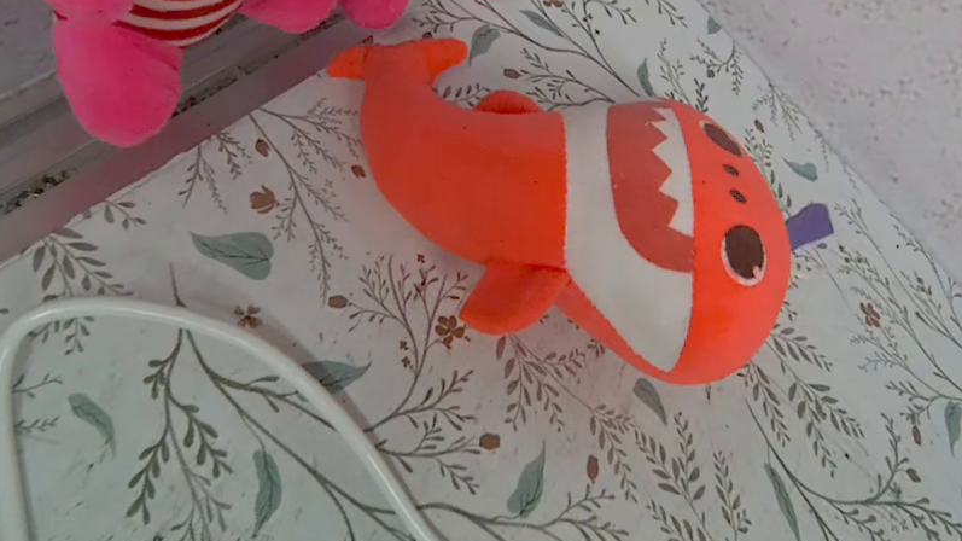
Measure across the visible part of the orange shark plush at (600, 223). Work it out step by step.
Physical size ≈ 18.0 cm
Opposite edges: (367, 158), (790, 276)
Apparent size = √((790 − 367)² + (276 − 158)²) = 439 px
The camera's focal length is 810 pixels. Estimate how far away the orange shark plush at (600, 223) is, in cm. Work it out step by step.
Depth = focal length × physical size ÷ apparent size = 810 × 18.0 ÷ 439 = 33.2 cm
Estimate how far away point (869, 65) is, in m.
0.507
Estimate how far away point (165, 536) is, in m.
0.270
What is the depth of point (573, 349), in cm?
36.9
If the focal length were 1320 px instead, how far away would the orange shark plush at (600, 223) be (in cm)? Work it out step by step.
Depth = focal length × physical size ÷ apparent size = 1320 × 18.0 ÷ 439 = 54.1 cm
